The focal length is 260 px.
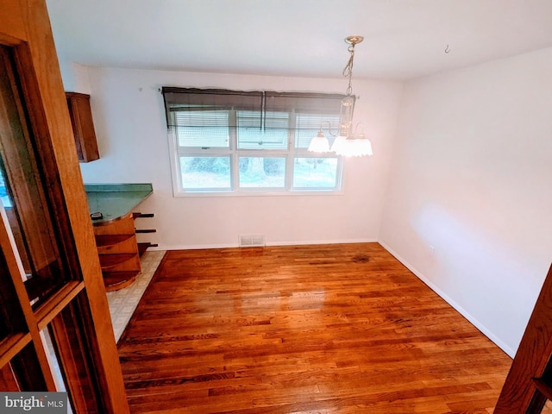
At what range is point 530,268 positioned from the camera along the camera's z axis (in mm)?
1941

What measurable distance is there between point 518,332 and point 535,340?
193 cm

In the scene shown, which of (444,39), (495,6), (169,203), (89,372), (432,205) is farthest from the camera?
(169,203)

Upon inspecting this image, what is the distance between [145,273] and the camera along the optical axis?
10.0 ft

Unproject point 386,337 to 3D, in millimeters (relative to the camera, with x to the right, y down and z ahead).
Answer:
(961, 1133, 2217)

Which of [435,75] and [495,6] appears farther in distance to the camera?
[435,75]

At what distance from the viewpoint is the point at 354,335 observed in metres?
2.24

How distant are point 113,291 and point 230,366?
64.0 inches

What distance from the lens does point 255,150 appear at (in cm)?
340

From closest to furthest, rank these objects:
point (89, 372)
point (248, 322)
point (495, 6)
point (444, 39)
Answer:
point (89, 372) < point (495, 6) < point (444, 39) < point (248, 322)

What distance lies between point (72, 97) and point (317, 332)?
10.9ft

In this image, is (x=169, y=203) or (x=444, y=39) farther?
(x=169, y=203)

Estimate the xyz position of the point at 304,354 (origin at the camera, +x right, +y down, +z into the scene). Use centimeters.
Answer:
(23, 117, 203)

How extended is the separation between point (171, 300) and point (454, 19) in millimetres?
3102

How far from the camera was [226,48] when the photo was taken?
2.05 metres

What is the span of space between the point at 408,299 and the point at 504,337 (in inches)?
30.6

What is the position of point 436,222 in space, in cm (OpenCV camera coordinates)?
(179, 17, 284)

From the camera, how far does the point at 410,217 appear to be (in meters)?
3.28

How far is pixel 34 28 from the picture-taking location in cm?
53

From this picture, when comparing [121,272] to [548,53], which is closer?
[548,53]

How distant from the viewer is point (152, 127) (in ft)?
10.2

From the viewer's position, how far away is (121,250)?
2.87 m

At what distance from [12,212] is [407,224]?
362 cm
